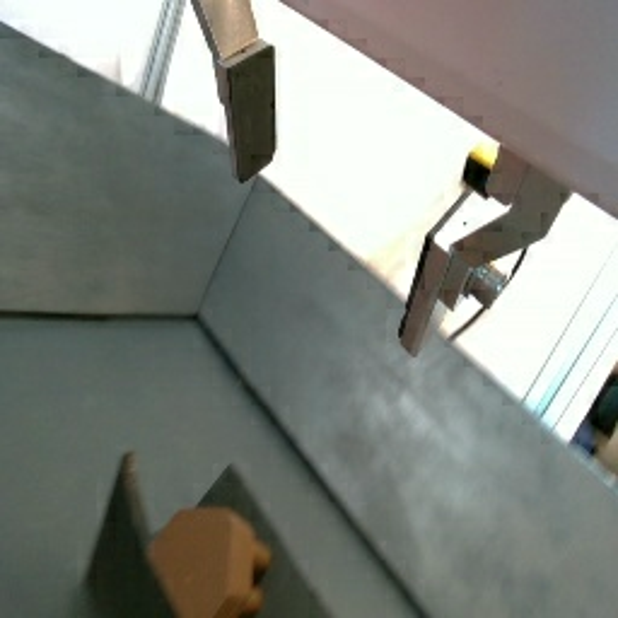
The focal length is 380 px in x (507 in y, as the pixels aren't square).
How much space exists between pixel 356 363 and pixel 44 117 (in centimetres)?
37.9

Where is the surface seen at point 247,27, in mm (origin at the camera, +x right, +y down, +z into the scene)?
(-18, -71, 125)

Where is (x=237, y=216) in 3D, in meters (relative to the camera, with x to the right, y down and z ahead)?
(-0.098, -0.110, 0.578)

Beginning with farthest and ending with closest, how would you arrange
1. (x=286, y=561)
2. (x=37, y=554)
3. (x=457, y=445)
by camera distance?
(x=457, y=445), (x=286, y=561), (x=37, y=554)

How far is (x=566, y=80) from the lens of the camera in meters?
0.061

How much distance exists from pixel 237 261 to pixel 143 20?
63.0 centimetres

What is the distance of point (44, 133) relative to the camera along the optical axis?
0.368m

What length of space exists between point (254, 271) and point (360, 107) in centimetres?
28.4

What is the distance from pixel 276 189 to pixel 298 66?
0.215 metres

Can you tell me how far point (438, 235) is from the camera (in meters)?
0.109

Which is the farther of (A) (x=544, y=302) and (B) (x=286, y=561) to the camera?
(A) (x=544, y=302)

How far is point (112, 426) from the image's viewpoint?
312 mm

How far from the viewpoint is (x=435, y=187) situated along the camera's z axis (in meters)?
0.557

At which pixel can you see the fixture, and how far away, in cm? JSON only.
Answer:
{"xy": [121, 544], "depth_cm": 19.9}

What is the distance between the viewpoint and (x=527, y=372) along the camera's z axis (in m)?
0.489

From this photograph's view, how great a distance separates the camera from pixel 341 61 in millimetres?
650

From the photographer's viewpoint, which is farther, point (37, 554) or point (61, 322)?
point (61, 322)

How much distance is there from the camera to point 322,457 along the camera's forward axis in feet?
1.313
